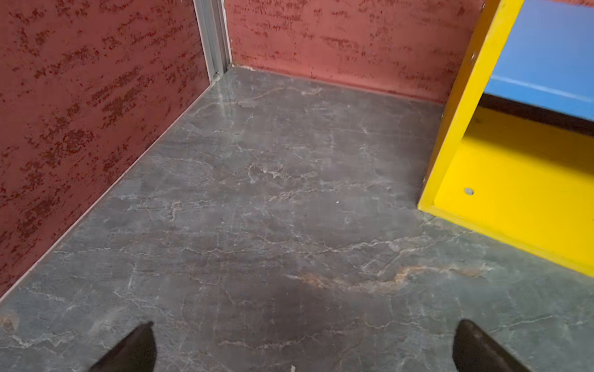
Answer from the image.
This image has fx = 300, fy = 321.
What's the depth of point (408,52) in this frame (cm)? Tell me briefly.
Point (408,52) lies at roughly 43.0 cm from the camera.
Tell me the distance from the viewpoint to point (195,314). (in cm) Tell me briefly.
Looking through the camera, point (195,314) is about 24.5 cm away.
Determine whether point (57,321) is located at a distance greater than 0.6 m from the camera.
no
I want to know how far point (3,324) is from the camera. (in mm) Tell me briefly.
Along the camera's viewing axis, point (3,324) is 240 mm out.
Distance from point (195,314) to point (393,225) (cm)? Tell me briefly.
Straight-line distance, point (393,225) to point (195,314): 19.2 cm.
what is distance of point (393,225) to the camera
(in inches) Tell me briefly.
Along the camera's viewing axis, point (393,225) is 11.7 in out.
